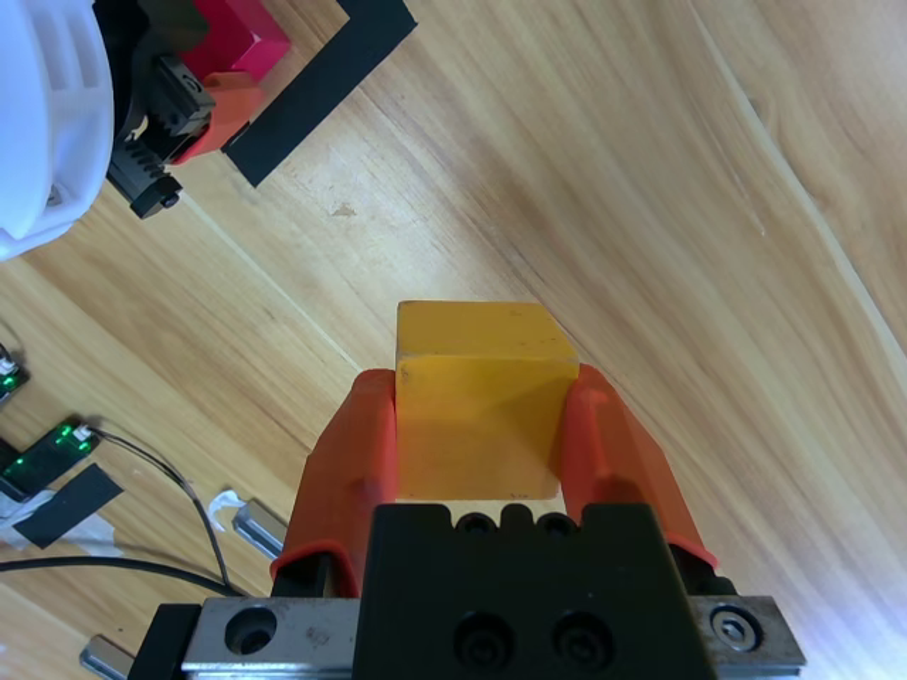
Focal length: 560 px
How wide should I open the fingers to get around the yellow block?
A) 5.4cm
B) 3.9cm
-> B)
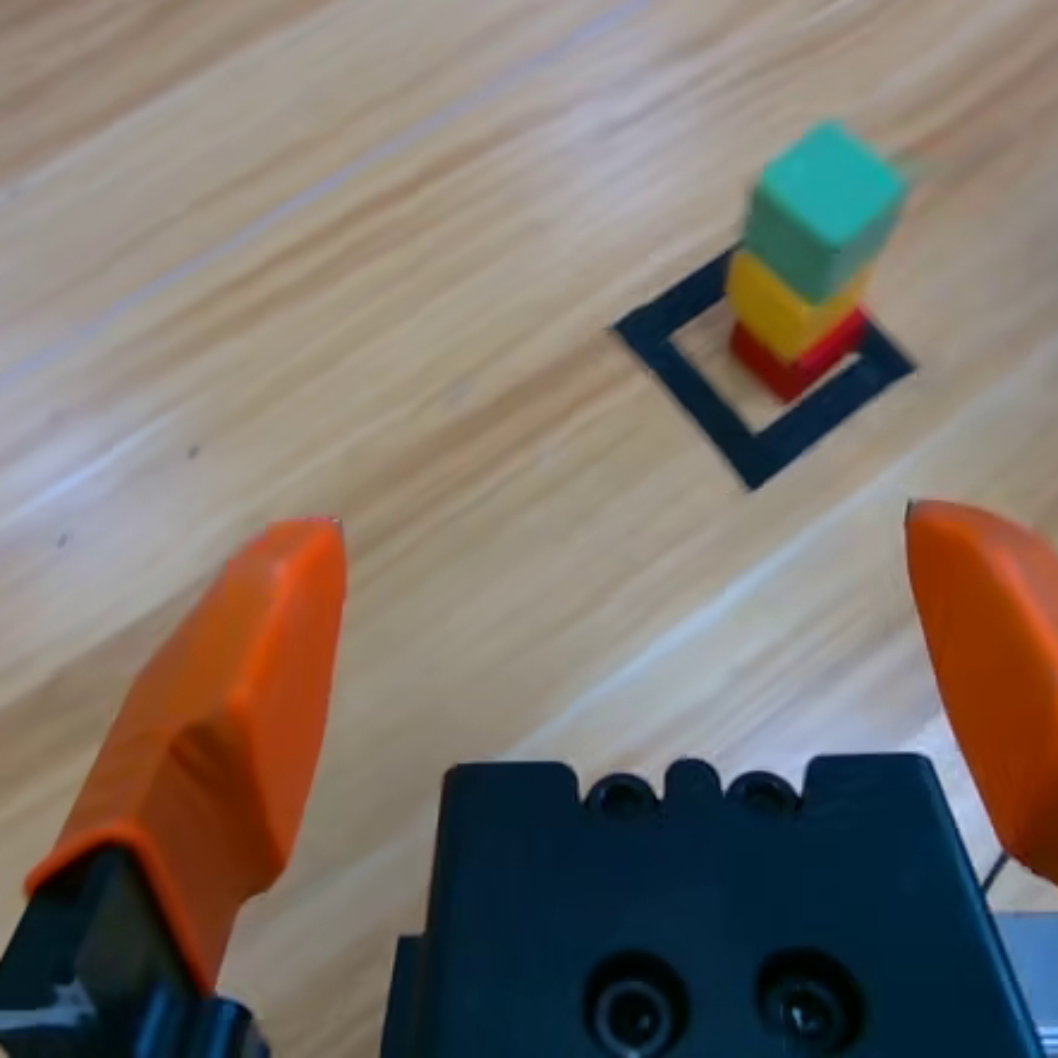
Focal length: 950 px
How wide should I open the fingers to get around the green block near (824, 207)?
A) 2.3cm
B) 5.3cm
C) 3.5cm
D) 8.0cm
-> B)
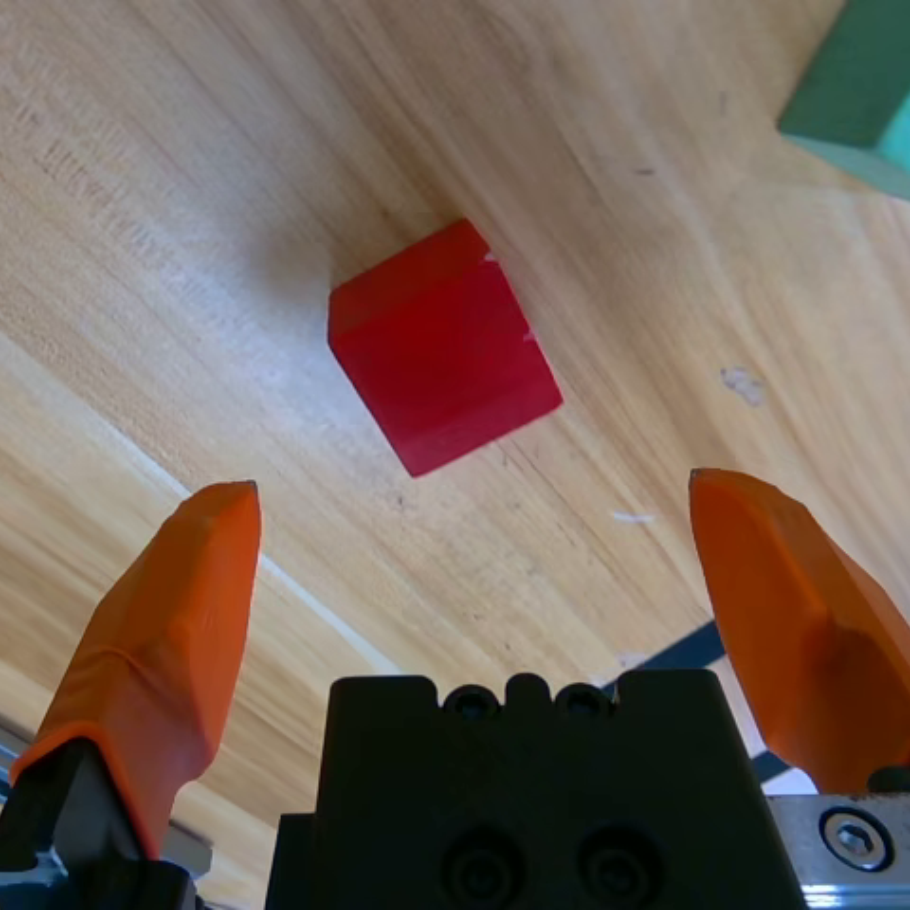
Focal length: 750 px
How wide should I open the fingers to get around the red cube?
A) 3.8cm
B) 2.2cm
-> A)
